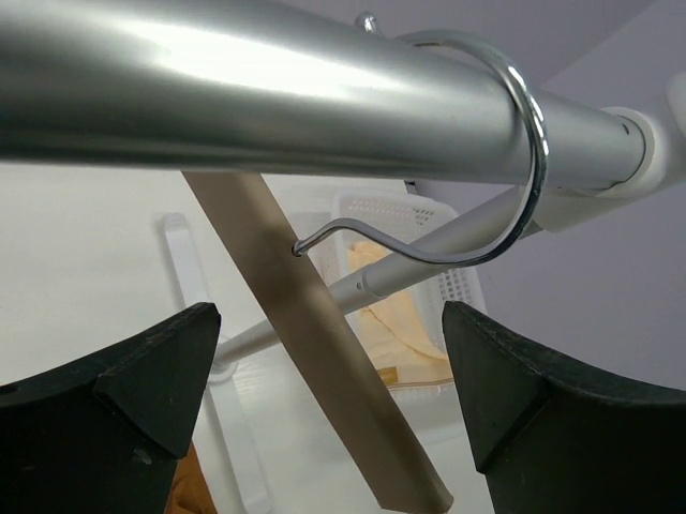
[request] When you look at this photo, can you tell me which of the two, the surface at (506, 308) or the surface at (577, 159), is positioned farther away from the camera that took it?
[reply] the surface at (506, 308)
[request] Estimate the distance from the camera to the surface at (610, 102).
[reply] 58.8 cm
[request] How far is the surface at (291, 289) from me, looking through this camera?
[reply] 12.9 cm
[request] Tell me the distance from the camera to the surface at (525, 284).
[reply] 70.2 cm
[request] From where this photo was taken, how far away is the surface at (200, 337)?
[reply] 13.3 cm
